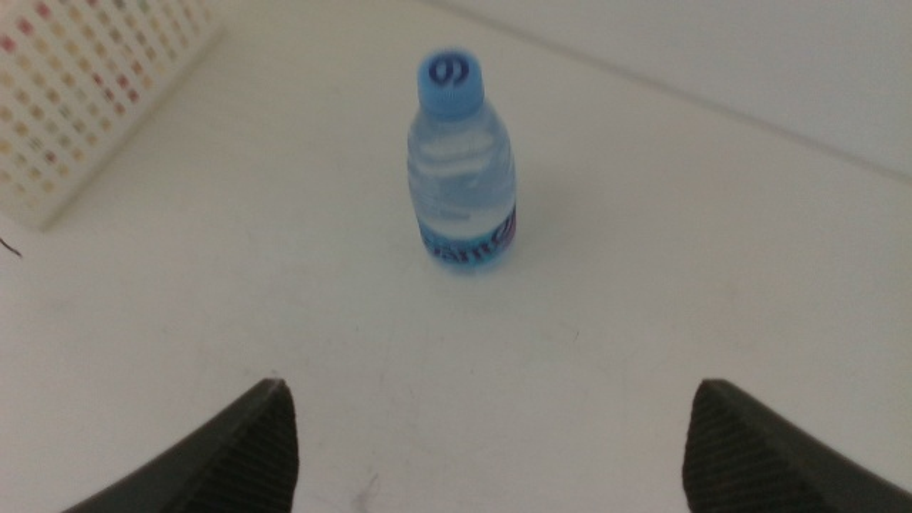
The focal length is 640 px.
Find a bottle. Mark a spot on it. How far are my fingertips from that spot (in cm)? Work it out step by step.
Where the fingertips would meet: at (492, 427), depth ≈ 11.9 cm
Bottle: at (460, 154), depth ≈ 32.0 cm
Forward = object depth − fingertip depth = 32.0 − 11.9 = 20.1 cm
Right of the fingertips ≈ -0.4 cm
Down from the fingertips ≈ -8.2 cm
Straight-line distance = √(forward² + right² + down²) = √(20.1² + (-0.4)² + (-8.2)²) = 21.7 cm
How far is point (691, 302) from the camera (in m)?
0.43
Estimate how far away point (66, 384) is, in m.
0.42
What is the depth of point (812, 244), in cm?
44.1
